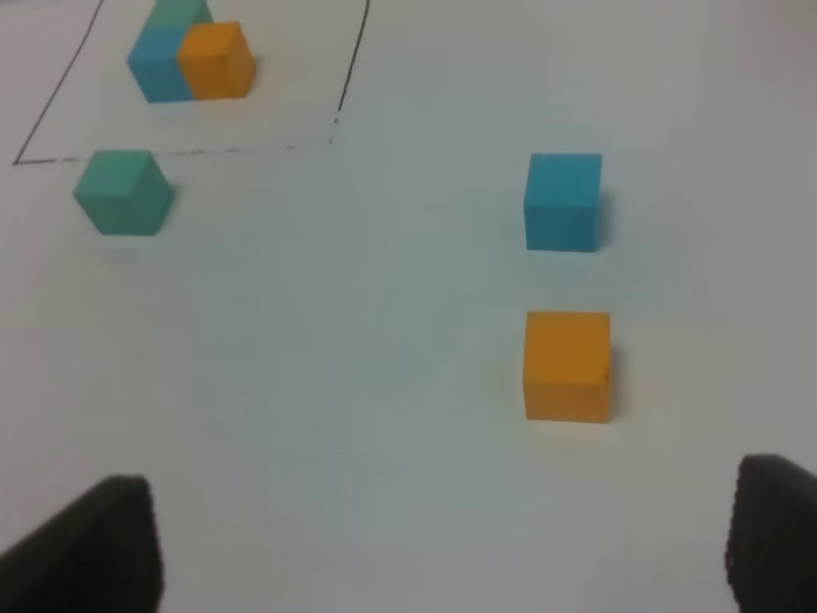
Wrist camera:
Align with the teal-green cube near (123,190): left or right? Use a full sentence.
Relative to my fingers, the teal-green cube near (123,190) is on my left.
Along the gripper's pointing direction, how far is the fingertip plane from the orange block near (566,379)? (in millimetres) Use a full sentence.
The along-axis distance from the fingertips to the orange block near (566,379) works out to 211 mm.
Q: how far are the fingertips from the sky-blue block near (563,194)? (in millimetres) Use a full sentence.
Distance from the claw tips to the sky-blue block near (563,194) is estimated at 314 mm.
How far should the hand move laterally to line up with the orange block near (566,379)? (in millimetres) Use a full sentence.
The lateral move that lines the hand up with the orange block near (566,379) is 69 mm right.
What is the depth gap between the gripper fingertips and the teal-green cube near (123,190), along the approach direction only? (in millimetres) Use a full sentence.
The fingertips would draw even with the teal-green cube near (123,190) after a forward move of 359 mm.
